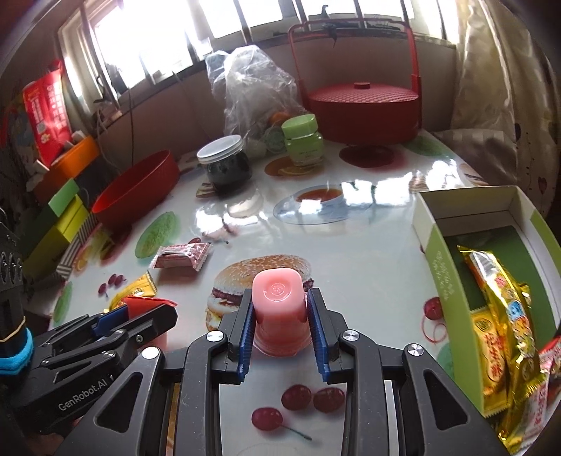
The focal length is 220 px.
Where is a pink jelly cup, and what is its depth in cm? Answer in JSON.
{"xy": [279, 309], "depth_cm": 9.3}
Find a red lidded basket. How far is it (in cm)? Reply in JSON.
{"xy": [365, 105], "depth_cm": 25.1}
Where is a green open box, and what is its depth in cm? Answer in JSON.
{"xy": [452, 281], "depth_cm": 10.2}
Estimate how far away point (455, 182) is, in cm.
19.5
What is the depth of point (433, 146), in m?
0.26
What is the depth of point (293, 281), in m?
0.10
